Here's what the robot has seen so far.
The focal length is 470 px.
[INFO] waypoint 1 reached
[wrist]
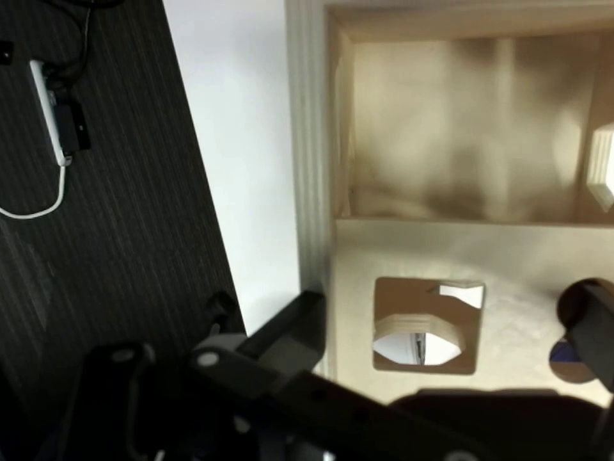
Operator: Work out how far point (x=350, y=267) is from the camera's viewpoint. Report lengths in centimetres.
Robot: 15.9 cm
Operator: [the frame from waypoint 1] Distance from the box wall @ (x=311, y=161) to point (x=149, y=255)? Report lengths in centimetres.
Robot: 117.1 cm
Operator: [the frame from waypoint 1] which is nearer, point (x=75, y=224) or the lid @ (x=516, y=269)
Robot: the lid @ (x=516, y=269)
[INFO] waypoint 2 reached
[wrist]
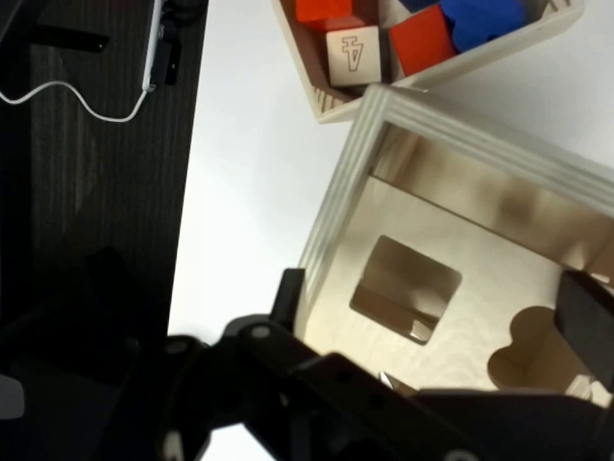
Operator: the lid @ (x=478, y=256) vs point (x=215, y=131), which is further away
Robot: point (x=215, y=131)
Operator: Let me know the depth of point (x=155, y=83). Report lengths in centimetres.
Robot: 125.7 cm
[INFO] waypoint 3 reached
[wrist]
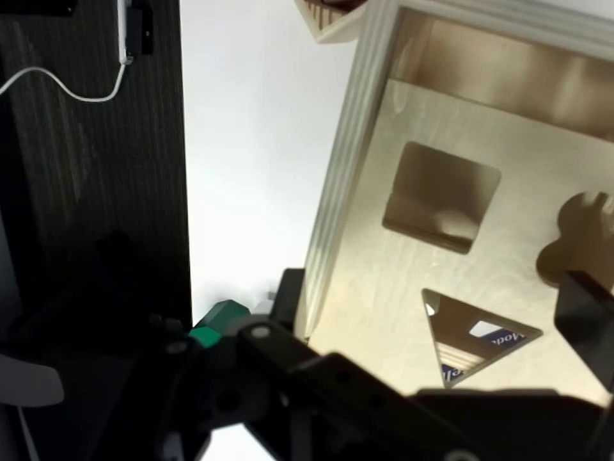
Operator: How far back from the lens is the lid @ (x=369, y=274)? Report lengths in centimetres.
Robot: 17.3 cm
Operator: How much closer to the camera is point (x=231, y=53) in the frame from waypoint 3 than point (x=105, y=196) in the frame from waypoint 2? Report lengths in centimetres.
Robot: 114.4 cm
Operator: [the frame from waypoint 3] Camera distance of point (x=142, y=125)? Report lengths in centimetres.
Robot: 132.2 cm
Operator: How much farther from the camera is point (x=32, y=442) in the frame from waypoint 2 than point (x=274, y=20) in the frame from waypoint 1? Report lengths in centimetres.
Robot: 76.1 cm
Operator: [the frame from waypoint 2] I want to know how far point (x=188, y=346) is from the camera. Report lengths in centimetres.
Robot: 11.0 cm
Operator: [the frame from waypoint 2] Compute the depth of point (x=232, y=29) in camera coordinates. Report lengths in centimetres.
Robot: 32.5 cm
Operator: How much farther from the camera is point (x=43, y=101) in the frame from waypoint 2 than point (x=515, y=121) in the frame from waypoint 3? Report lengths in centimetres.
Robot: 130.4 cm
